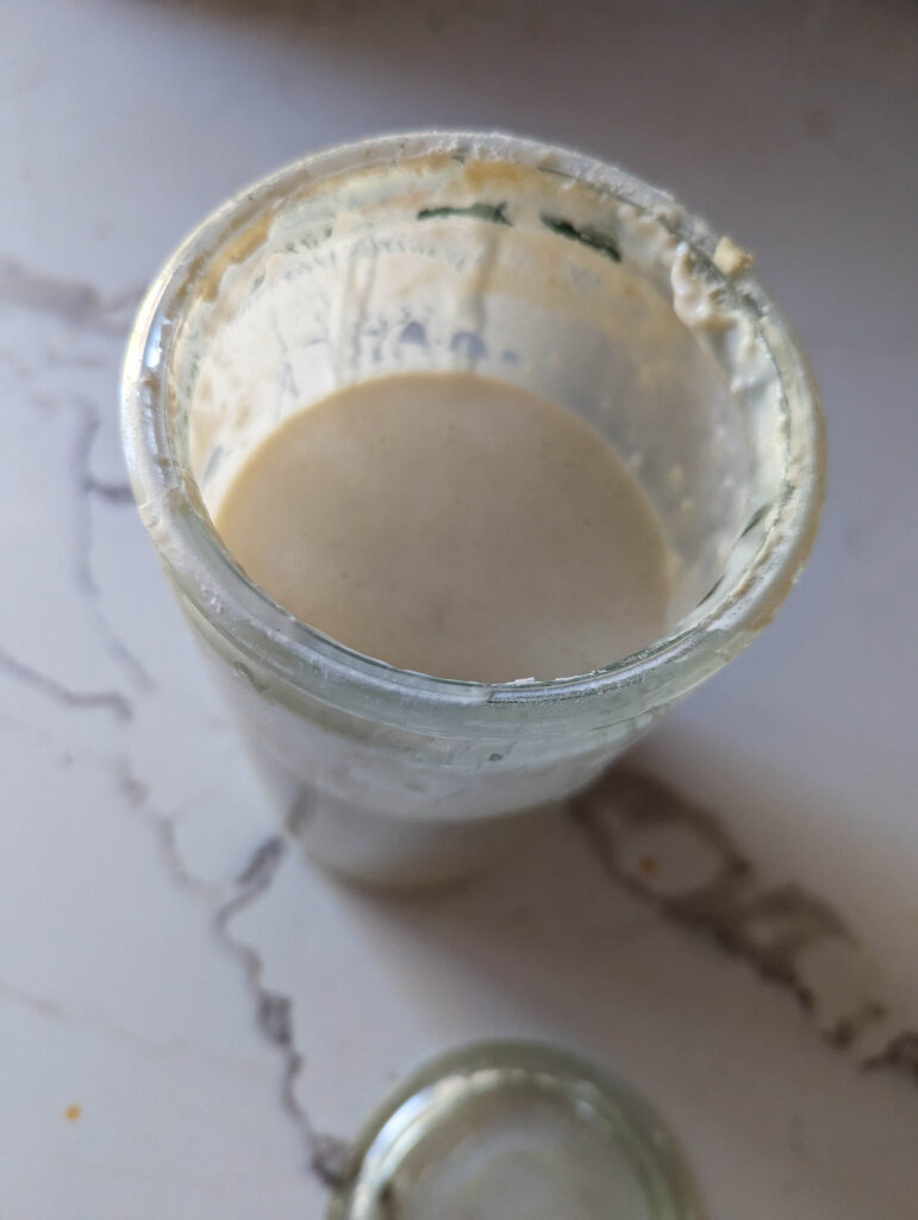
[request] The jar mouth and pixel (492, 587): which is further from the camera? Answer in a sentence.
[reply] Measured from the camera, the farther of the jar mouth and pixel (492, 587) is pixel (492, 587).
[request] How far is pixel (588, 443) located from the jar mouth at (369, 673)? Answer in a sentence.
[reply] As the crow flies, pixel (588, 443) to the jar mouth at (369, 673) is 10.1 centimetres.
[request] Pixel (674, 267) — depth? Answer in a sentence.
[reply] The depth of pixel (674, 267) is 29.3 centimetres.
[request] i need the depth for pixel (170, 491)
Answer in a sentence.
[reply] Measured from the camera, pixel (170, 491) is 25.7 centimetres away.
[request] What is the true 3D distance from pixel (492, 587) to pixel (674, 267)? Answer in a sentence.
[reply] Measured in 3D, the distance from pixel (492, 587) to pixel (674, 267) is 6.4 centimetres.
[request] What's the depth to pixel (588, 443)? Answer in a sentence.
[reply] The range from the camera to pixel (588, 443) is 33.3 centimetres.
